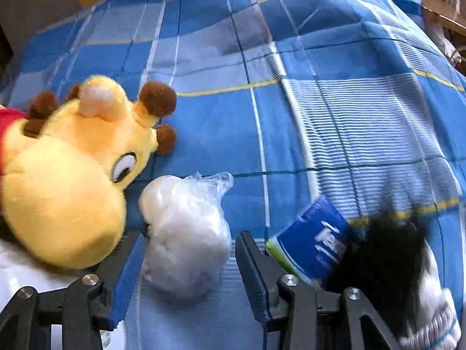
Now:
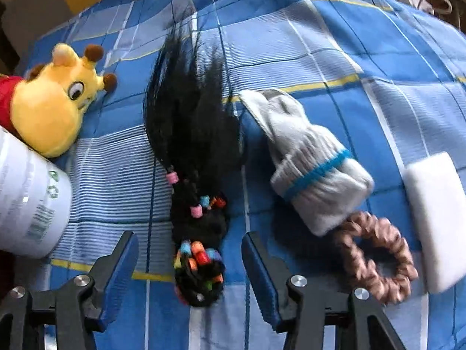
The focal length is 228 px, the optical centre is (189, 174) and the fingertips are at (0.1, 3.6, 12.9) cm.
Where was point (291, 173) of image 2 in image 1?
[423, 343]
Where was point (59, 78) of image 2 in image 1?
[94, 147]
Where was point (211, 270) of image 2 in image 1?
out of view
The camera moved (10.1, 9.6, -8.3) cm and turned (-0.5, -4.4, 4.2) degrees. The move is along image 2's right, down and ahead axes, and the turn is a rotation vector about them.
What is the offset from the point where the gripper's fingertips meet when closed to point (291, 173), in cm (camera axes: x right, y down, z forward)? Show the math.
Same point in image 1: (423, 343)
Lens distortion: too large to triangulate
Depth by eye ≈ 12.2 cm
Right of the camera ≈ 5.9 cm
Down from the camera ≈ -0.1 cm
Offset = (right, down, depth) - fingertips = (5.9, -0.1, 12.2) - (0.1, 3.6, 12.9) = (5.8, -3.7, -0.7) cm
Would the fingertips close on that exact spot? no
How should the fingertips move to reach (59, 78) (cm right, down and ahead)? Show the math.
Same point in image 1: (94, 147)
Lens distortion: too large to triangulate
Depth by eye ≈ 21.4 cm
Right of the camera ≈ -14.9 cm
Down from the camera ≈ -11.0 cm
Offset = (right, down, depth) - fingertips = (-14.9, -11.0, 21.4) - (0.1, 3.6, 12.9) = (-15.0, -14.6, 8.5) cm
Would the fingertips close on that exact spot? no
